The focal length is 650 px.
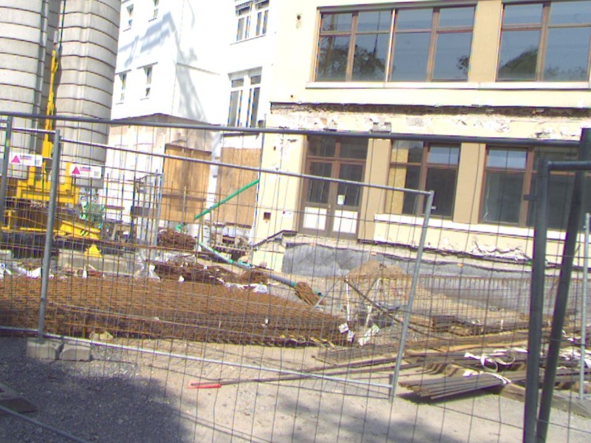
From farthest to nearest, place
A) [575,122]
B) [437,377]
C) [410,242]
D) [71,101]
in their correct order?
[410,242] > [575,122] > [71,101] > [437,377]

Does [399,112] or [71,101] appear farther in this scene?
[399,112]

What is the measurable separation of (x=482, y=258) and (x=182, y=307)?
1502 cm

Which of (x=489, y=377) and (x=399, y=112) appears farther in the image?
(x=399, y=112)

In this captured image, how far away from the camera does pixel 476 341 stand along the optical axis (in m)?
10.3

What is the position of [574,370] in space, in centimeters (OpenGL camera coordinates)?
(340, -179, -872)

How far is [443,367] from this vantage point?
8.03 meters

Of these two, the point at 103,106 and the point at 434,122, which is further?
the point at 434,122

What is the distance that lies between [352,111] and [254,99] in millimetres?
15674

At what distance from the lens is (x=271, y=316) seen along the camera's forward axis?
857 centimetres

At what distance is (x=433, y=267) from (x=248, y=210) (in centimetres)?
1339

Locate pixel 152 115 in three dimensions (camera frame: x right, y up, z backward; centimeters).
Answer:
(-770, 552, -3394)

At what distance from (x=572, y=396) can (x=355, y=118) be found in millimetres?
16053

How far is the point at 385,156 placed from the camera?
22213 millimetres

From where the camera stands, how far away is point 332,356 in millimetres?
8151

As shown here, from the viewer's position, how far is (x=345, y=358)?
8.12 meters

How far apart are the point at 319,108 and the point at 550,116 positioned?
711cm

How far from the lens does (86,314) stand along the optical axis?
6890mm

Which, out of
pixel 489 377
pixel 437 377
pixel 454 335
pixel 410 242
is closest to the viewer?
pixel 489 377

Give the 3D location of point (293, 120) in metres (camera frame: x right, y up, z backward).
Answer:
(-0.15, 3.46, -23.31)

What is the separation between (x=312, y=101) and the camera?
23037mm

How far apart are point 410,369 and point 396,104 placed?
15025 millimetres

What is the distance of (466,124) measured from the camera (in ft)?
70.0
